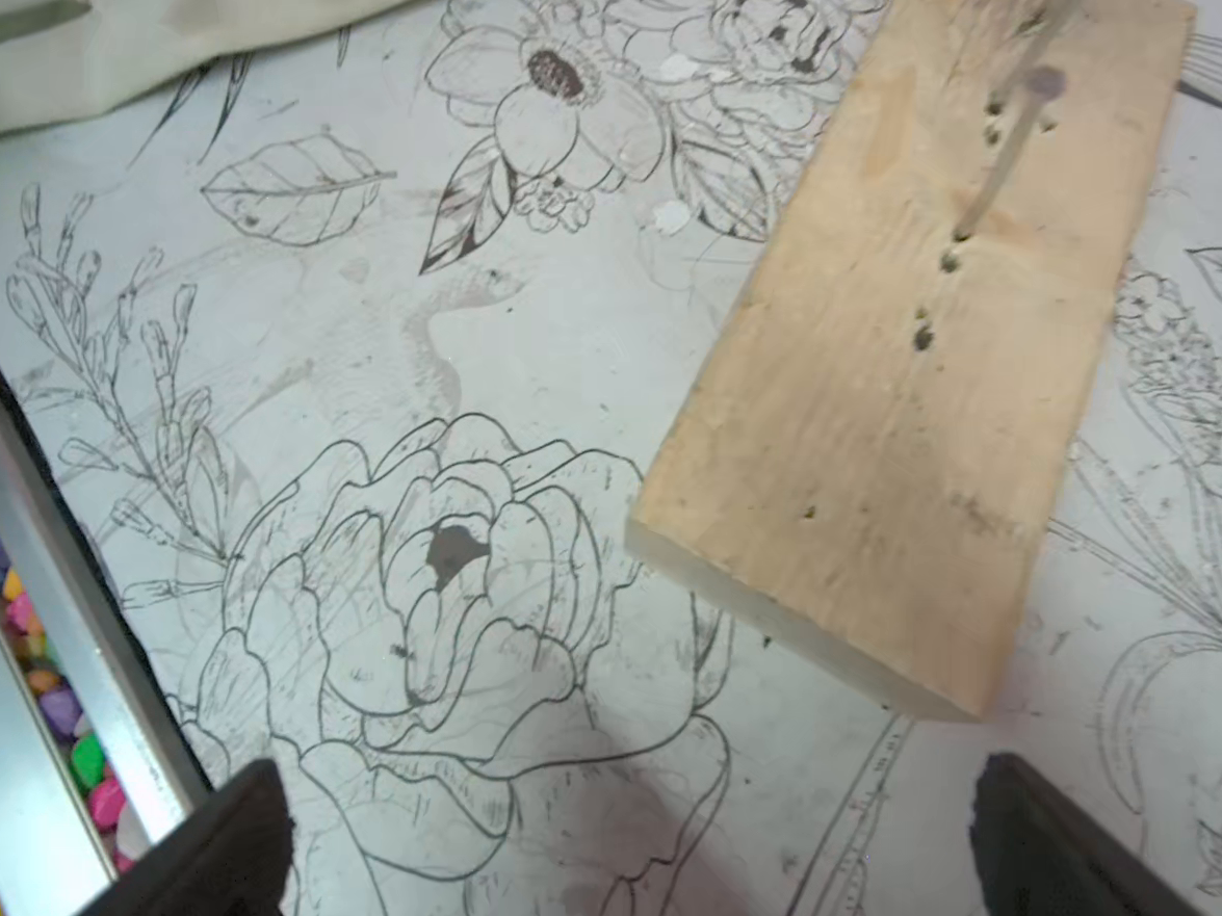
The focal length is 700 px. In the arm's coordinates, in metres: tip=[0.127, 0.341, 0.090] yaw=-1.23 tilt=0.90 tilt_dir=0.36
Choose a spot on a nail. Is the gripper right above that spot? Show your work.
Nail: at (1006, 150)
Spot straight below the gripper: (639, 783)
Gap right in the picture ≈ 0.094 m
Gap up in the picture ≈ 0.139 m
Picture right, in the arm's axes = (cos(yaw), sin(yaw)) = (cos(-1.23), sin(-1.23)) = (0.334, -0.942)
Picture up, in the arm's axes = (-sin(yaw), cos(yaw)) = (0.942, 0.334)
Move = gap right * picture right + gap up * picture up = 0.094 * (0.334, -0.942) + 0.139 * (0.942, 0.334) = (0.162, -0.042) m
Target = tip + move = (0.127, 0.341) + (0.162, -0.042) = (0.289, 0.299) m
Length of the move = sqrt(0.162^2 + (-0.042)^2) = 0.167 m
Lined up (within 0.02 m)? 0.167 >= 0.02, so no
